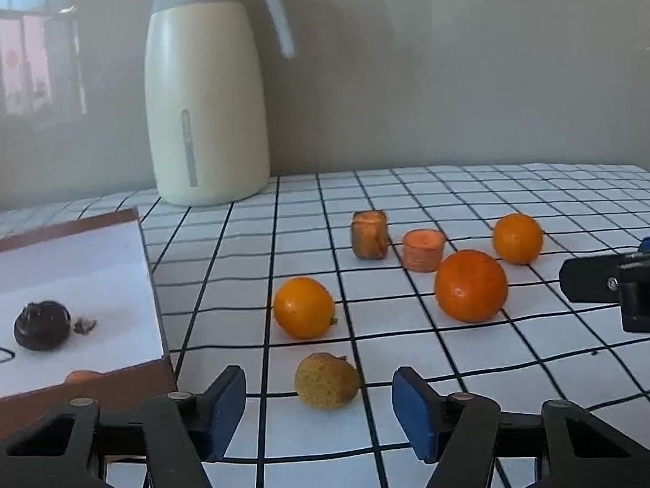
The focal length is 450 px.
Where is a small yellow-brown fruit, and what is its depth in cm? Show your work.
Location: (327, 380)
Opposite edges: (294, 380), (359, 380)
Size in pixels = 359 - 294 = 65 px
Real size ≈ 2.8 cm
Distance from the camera = focal length * real size / size in pixels = 450 * 2.8 / 65 = 19.4 cm
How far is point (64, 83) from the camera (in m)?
0.491
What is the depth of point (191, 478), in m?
0.067
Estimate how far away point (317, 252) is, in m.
0.343
